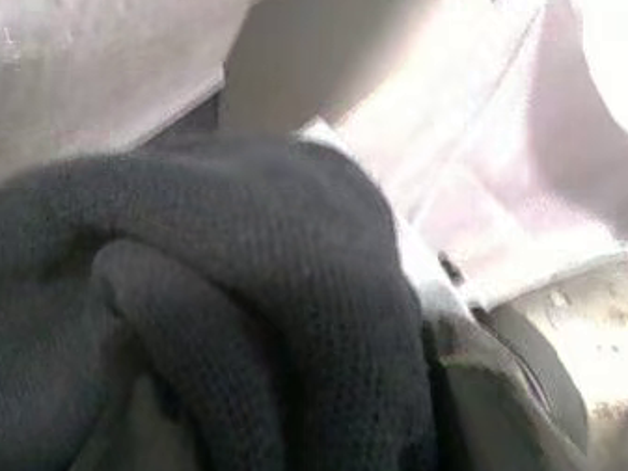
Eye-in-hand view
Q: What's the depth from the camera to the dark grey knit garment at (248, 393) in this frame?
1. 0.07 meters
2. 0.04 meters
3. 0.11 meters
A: 1. 0.07 meters
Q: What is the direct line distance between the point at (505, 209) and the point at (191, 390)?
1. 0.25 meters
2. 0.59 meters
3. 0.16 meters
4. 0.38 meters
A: 4. 0.38 meters
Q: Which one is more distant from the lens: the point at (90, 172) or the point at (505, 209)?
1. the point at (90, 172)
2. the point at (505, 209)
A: 2. the point at (505, 209)
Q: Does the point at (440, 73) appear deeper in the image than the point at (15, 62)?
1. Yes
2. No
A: 1. Yes
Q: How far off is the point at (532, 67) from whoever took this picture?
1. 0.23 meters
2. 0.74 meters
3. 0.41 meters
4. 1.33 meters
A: 3. 0.41 meters
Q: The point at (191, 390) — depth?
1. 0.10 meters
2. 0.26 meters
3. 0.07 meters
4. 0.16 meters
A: 3. 0.07 meters
